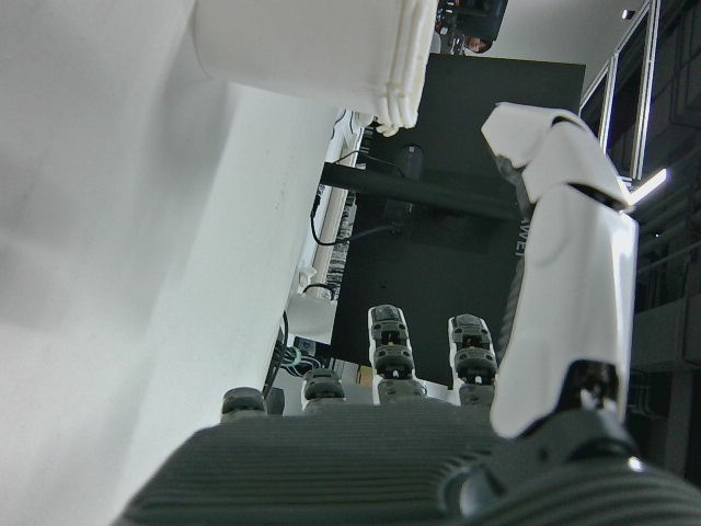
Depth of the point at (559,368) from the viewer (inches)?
I'd say 3.7 inches.

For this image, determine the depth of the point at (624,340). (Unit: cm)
Depth: 9.4 centimetres.

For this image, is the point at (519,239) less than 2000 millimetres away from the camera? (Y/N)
Y

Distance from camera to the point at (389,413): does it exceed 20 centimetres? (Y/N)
N

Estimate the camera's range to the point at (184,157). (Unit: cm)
29.2 centimetres.

